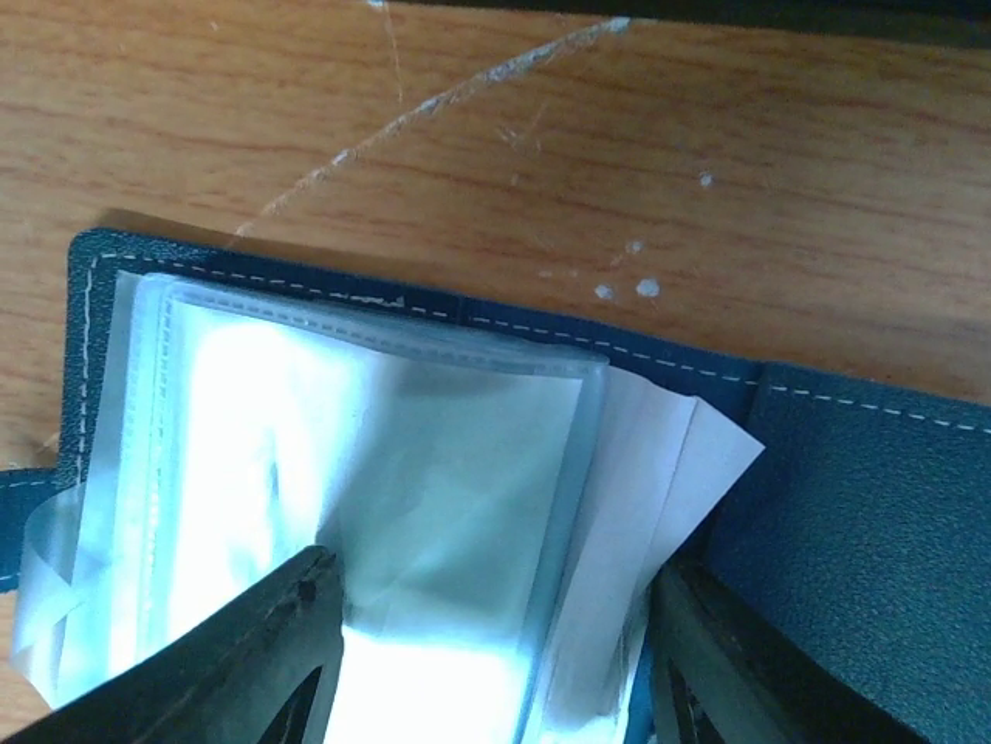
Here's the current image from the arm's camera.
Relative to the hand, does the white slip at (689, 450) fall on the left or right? right
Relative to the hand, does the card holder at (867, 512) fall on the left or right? right
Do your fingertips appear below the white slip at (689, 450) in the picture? yes
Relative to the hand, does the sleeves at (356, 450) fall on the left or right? left
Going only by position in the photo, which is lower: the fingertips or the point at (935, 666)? the point at (935, 666)
